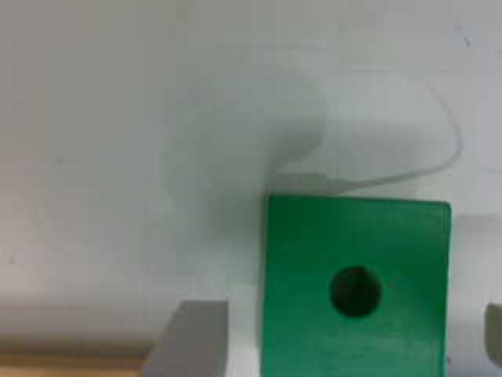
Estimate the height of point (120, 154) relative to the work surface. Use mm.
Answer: 0 mm.
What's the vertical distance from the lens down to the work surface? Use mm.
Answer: 184 mm.
